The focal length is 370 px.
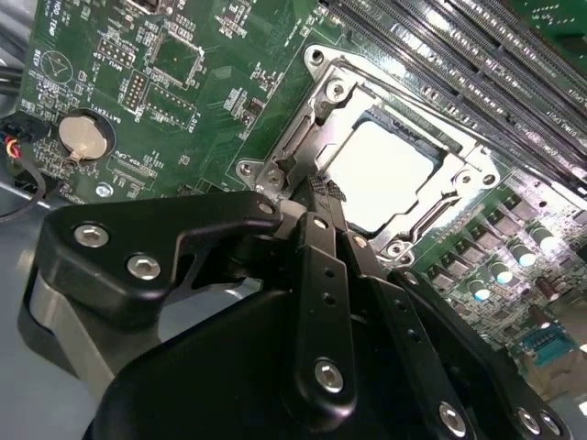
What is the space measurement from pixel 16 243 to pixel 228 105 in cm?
10.5

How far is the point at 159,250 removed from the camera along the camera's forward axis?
0.07 meters

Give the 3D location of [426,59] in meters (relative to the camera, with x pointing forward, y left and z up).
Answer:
(0.135, -0.050, 0.060)

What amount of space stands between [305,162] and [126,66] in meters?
0.08

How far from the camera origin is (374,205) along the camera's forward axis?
16.4cm

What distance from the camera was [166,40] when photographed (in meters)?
0.14

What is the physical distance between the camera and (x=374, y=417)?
0.07 meters

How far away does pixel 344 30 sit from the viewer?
0.13m

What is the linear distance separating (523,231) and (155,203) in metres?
0.17

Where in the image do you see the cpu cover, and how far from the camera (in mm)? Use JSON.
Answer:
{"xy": [472, 169], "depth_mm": 155}

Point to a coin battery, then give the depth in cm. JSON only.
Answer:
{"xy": [81, 137], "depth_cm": 15.2}

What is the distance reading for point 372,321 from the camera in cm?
9.0

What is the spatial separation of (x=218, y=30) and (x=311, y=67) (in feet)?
0.12

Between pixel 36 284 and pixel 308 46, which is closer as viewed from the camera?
pixel 36 284

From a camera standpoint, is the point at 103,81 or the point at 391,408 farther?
the point at 103,81

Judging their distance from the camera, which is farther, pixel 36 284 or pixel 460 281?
pixel 460 281

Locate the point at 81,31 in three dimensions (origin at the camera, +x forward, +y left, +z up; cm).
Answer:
(13.6, 7.9, 7.1)

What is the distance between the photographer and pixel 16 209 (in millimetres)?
150

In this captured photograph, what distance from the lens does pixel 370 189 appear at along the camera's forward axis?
159mm
